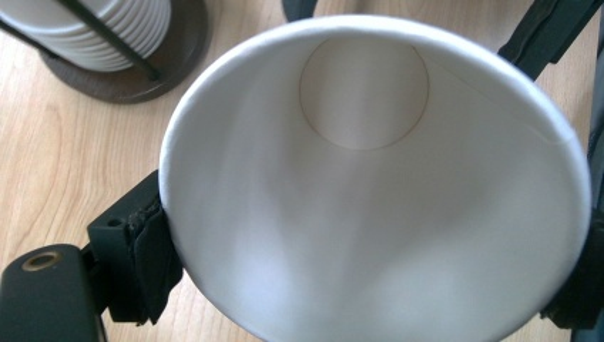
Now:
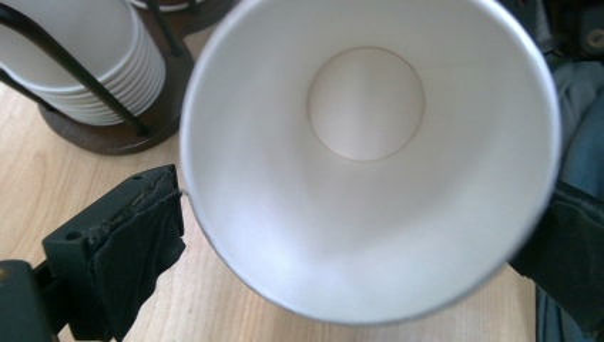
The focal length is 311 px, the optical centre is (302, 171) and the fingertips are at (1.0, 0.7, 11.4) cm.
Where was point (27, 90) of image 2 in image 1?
[24, 35]
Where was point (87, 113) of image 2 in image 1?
[92, 57]
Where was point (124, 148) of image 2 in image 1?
[137, 96]
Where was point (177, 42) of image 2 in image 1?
out of view
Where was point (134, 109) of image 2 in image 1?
[142, 50]
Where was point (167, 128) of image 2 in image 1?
[180, 71]
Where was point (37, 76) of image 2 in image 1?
[30, 15]
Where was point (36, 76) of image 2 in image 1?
[29, 15]
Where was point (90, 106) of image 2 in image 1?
[94, 48]
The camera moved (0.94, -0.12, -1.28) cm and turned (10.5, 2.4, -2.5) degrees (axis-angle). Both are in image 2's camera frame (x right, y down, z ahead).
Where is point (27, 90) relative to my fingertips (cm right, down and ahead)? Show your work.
Same point in image 1: (24, 35)
Lens distortion: small
Without the rotation = (24, 35) rotated by (-10.5, -2.4, 2.5) degrees = (24, 83)
Shift in y = 83 - 90 = -7 px, too small to triangulate
Depth by eye ≈ 18.5 cm
Right of the camera ≈ -16.5 cm
Down from the camera ≈ -4.9 cm
From the fingertips = (right, down, depth) - fingertips = (-16.5, -4.9, 18.5) - (1.0, 0.7, 11.4) = (-17.5, -5.6, 7.1) cm
Between the fingers? no
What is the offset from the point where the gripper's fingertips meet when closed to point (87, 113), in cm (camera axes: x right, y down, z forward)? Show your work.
Same point in image 1: (92, 57)
Lens distortion: small
Without the rotation = (92, 57) rotated by (-10.5, -2.4, 2.5) degrees = (88, 107)
Shift in y = 107 - 113 = -6 px, too small to triangulate
Depth by eye ≈ 18.9 cm
Right of the camera ≈ -13.2 cm
Down from the camera ≈ -3.6 cm
From the fingertips = (right, down, depth) - fingertips = (-13.2, -3.6, 18.9) - (1.0, 0.7, 11.4) = (-14.2, -4.3, 7.5) cm
Between the fingers? no
